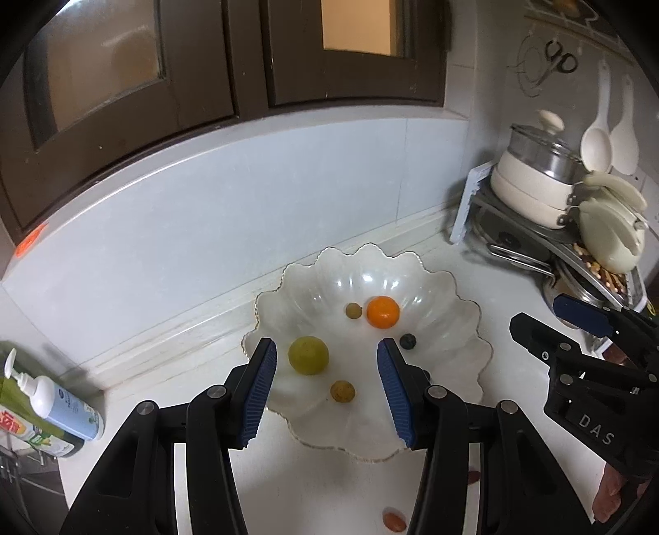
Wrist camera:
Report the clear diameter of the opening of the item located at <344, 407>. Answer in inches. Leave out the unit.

10.3

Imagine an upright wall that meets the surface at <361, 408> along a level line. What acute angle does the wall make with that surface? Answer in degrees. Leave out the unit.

84

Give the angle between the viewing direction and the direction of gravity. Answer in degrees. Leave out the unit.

46

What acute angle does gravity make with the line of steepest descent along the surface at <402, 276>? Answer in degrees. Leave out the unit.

43

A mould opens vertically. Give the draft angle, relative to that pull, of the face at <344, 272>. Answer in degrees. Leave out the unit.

41

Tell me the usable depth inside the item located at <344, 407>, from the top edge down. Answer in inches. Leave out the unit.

2.3

